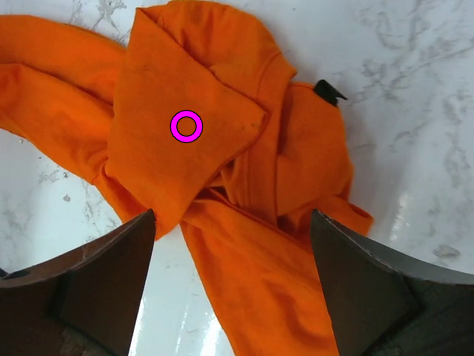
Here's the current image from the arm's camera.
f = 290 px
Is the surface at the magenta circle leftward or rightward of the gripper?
left
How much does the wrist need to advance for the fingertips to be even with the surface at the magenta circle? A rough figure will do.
approx. 0.08m
